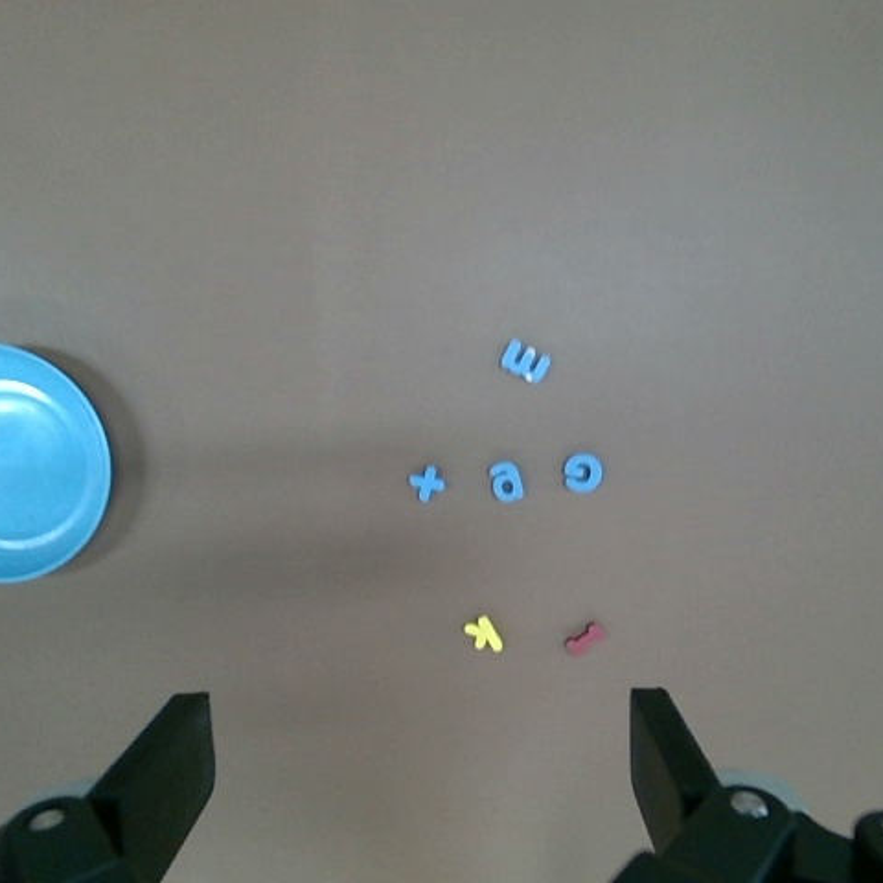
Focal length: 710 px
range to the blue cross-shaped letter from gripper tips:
43.7 cm
